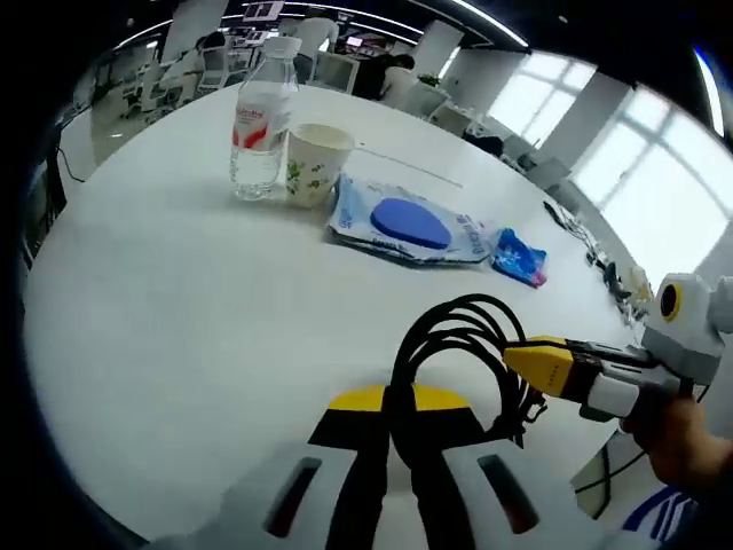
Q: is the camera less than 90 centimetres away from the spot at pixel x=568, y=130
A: no
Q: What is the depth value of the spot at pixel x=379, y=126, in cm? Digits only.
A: 55.2
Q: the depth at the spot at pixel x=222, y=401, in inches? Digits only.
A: 4.6
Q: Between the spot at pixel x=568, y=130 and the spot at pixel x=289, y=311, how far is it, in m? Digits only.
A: 3.342
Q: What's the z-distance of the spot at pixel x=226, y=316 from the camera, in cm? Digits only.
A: 15.0
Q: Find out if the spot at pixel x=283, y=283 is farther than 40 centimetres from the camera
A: no
